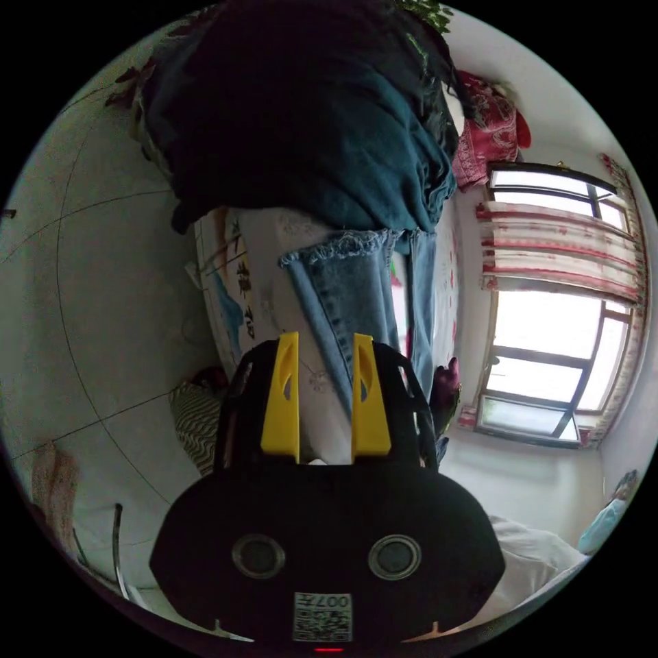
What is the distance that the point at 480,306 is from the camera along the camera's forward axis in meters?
1.852

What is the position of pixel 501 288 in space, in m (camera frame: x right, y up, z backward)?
(1.899, 0.535, -1.610)

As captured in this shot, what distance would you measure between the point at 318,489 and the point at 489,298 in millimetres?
2541

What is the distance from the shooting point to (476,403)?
221.6cm

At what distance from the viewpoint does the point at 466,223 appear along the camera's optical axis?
5.406 ft

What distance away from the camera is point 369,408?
0.247ft

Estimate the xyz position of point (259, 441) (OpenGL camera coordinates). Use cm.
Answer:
(-2.6, -3.8, -6.1)

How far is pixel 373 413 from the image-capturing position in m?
0.073

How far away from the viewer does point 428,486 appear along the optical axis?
0.142 feet

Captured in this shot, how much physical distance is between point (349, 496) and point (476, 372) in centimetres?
280.5

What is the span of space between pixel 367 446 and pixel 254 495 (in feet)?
0.134

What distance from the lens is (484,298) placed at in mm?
1787

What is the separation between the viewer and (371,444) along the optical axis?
62 mm

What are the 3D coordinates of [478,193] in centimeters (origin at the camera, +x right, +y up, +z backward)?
(165.7, 160.7, -141.9)

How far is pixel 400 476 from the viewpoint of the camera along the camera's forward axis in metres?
0.047

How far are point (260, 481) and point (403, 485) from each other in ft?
0.139
